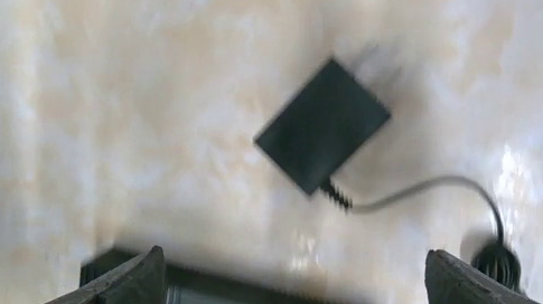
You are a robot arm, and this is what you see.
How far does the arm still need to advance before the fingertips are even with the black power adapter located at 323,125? It's 6.8 centimetres.
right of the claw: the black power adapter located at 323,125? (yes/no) yes
